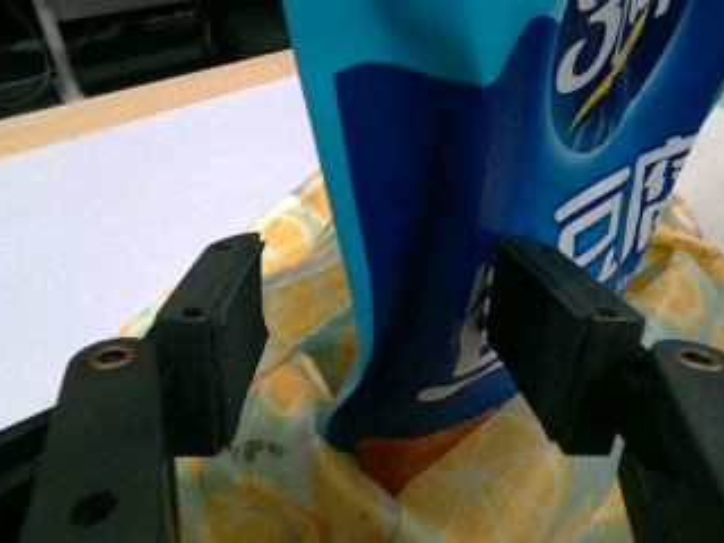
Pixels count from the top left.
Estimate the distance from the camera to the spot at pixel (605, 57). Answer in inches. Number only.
4.2

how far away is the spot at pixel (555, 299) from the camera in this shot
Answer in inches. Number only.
3.2

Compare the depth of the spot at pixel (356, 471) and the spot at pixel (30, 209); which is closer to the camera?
spot at pixel (356, 471)

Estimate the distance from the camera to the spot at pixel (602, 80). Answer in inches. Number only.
4.4

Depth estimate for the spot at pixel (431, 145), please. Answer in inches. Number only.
3.2

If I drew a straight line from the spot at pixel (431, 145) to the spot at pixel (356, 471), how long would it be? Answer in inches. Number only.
3.2

